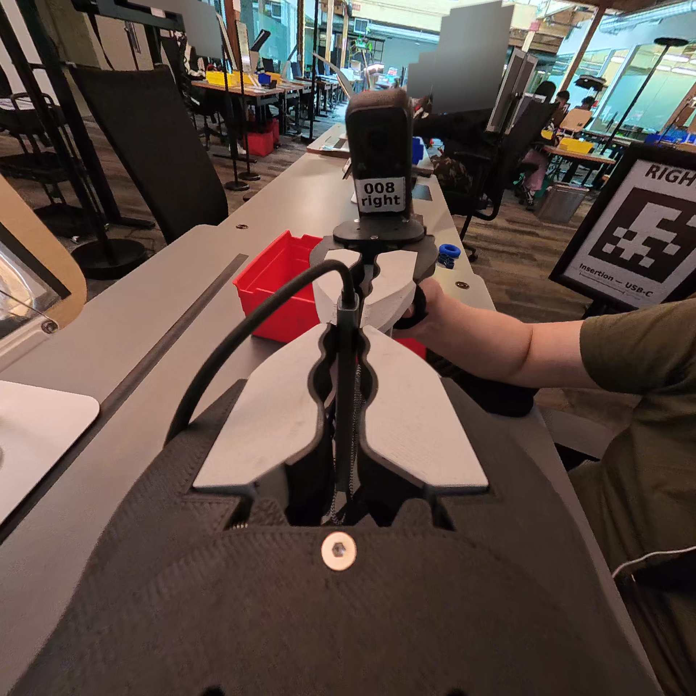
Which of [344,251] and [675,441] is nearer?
[344,251]

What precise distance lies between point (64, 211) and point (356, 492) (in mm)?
2837

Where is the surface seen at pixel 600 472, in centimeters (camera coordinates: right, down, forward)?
(34.3, 16.9, 39.7)

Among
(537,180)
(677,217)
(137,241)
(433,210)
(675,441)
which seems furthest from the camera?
(537,180)

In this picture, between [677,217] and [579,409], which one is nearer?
[677,217]

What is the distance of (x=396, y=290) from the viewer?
0.169 m

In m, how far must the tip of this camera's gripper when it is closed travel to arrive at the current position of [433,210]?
1.267

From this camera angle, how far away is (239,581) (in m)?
0.046

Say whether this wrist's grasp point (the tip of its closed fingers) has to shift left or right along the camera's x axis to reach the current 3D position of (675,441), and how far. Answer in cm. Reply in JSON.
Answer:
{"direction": "right", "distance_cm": 35.4}

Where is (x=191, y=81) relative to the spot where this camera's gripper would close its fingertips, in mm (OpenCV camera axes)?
(-1739, -2945, 3096)

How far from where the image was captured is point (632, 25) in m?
4.518

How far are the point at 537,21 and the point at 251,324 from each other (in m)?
7.758

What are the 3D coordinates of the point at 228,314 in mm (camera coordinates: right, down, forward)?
(-212, -60, 518)

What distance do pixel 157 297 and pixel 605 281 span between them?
98.1 centimetres

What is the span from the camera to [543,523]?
0.188 feet

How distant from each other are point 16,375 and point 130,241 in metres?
1.888

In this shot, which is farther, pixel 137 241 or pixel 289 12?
pixel 289 12

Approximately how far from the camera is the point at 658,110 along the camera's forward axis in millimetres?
4366

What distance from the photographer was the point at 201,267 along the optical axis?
0.618m

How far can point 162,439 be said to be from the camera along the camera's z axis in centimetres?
34.0

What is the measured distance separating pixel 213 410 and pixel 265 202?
1.122 m

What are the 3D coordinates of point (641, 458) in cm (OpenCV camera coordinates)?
(34.0, 12.8, 33.9)

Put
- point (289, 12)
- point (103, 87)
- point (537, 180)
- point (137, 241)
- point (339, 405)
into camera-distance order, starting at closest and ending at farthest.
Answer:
1. point (339, 405)
2. point (103, 87)
3. point (137, 241)
4. point (537, 180)
5. point (289, 12)

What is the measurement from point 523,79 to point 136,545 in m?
2.155

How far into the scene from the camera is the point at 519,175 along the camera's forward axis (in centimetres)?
412.3

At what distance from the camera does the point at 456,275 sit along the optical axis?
29.79 inches

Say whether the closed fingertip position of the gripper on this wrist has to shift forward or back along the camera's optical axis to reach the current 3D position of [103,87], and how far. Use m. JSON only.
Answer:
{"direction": "forward", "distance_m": 0.519}
